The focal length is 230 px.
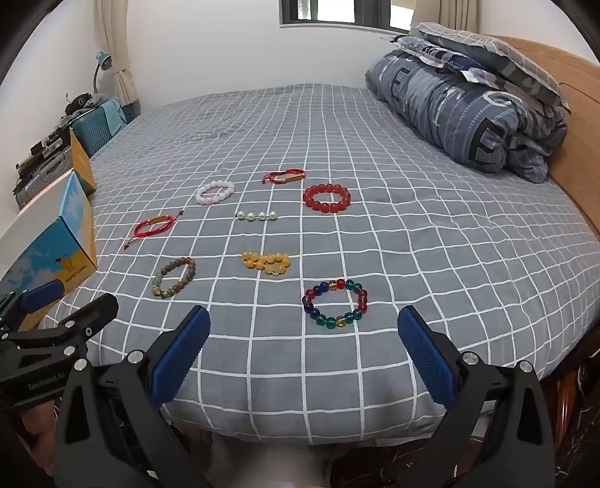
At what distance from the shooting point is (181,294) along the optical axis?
0.23 m

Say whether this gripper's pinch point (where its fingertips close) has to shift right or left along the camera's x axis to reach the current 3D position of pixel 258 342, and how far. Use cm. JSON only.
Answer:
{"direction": "left", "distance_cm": 4.6}

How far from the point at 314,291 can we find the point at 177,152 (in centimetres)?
61.8

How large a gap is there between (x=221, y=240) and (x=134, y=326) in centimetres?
16.1

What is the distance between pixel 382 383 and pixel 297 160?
1.444ft

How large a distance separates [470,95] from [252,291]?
650 mm

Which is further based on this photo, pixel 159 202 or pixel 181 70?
pixel 181 70

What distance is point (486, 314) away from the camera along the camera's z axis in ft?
0.64

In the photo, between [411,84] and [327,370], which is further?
[411,84]

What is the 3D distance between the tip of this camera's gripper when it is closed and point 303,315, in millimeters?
95

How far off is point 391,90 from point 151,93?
4.502 ft

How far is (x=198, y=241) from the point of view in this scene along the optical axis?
295 millimetres

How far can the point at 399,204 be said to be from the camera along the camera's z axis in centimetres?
34.9

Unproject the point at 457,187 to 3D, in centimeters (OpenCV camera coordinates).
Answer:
(29.8, -11.3, 37.9)

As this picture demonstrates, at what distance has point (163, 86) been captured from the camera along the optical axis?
37.41 inches

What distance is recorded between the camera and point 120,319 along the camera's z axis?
19.7 cm

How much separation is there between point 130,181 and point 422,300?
66.6 centimetres

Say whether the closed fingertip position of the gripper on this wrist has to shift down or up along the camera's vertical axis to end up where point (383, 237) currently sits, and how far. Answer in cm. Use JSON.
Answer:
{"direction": "up", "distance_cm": 4.5}

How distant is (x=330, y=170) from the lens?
43.6cm

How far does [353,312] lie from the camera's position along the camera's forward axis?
0.22m

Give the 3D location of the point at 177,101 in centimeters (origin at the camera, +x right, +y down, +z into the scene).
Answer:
(-78.5, -86.4, 103.9)

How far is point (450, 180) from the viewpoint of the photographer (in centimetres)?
40.3

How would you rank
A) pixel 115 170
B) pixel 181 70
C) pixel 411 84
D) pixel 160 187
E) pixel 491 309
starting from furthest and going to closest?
pixel 181 70, pixel 411 84, pixel 115 170, pixel 160 187, pixel 491 309

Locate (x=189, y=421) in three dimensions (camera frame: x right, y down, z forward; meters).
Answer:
(-0.108, 0.163, 0.145)

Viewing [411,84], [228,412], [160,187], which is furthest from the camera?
[411,84]

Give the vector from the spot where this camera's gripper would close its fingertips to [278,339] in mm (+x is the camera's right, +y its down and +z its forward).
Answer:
(-27, 51, 71)
